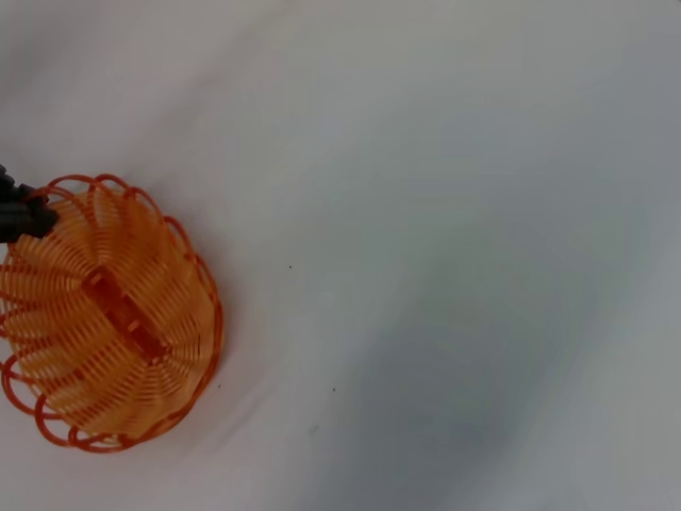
Can the camera see the basket right now? Reply YES or NO.
Answer:
YES.
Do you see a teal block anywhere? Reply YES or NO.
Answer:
NO.
Depth of the point at column 425, row 128 from the viewer (centimeters)? Answer in a sentence.
Answer:
The range from the camera to the point at column 425, row 128 is 44cm.
